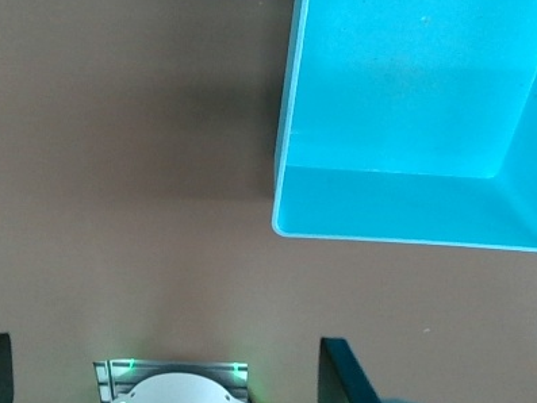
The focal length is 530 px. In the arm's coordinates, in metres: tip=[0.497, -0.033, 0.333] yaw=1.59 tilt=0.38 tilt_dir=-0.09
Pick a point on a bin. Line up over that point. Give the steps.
Bin: pixel (405, 206)
Where the gripper would land: (203, 48)
Error right in the image ~ 0.182 m
Error up in the image ~ -0.127 m
Image right, in the arm's axes = (cos(yaw), sin(yaw)) = (cos(1.59), sin(1.59)) = (-0.019, 1.000)
Image up, in the arm's axes = (-sin(yaw), cos(yaw)) = (-1.000, -0.019)
Move = error right * image right + error up * image up = 0.182 * (-0.019, 1.000) + (-0.127) * (-1.000, -0.019) = (0.124, 0.184) m
Goal = tip + move = (0.497, -0.033) + (0.124, 0.184) = (0.621, 0.151) m
Length of the move = sqrt(0.124**2 + 0.184**2) = 0.222 m
Lined up to begin with (within 0.02 m)? 0.222 >= 0.02, so no
